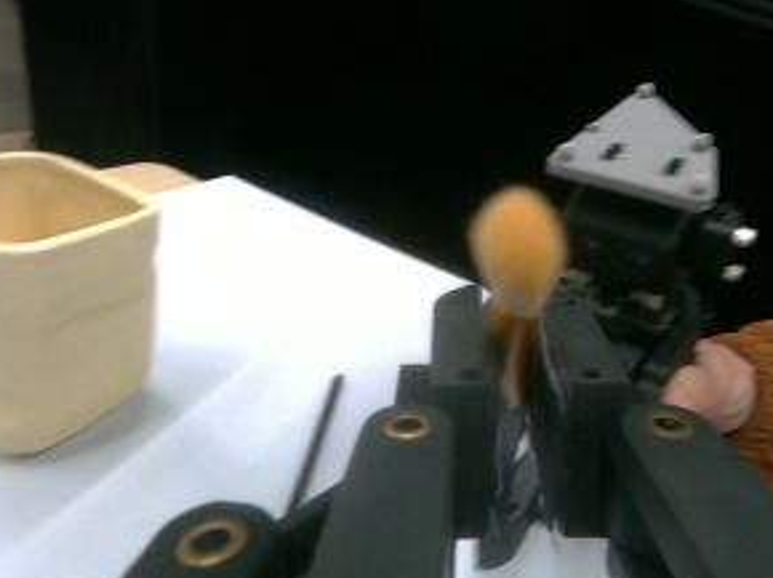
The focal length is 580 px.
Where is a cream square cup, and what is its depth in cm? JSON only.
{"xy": [49, 366], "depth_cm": 24.0}
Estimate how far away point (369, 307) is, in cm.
46.1
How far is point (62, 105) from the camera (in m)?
1.169
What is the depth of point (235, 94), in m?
1.147
